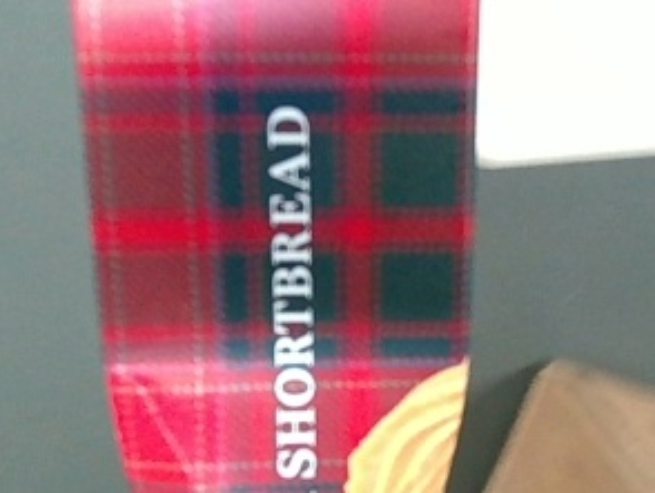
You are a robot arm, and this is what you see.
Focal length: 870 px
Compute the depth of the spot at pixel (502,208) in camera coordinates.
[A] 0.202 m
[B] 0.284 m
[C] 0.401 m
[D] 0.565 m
D

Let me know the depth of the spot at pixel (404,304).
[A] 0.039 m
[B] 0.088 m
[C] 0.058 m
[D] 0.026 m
B

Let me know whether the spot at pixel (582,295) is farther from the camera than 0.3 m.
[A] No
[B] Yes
B

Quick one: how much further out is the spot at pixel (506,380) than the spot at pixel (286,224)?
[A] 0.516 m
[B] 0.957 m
A

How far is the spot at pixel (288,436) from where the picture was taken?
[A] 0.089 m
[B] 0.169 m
A

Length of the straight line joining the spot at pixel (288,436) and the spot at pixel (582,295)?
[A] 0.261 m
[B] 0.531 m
B

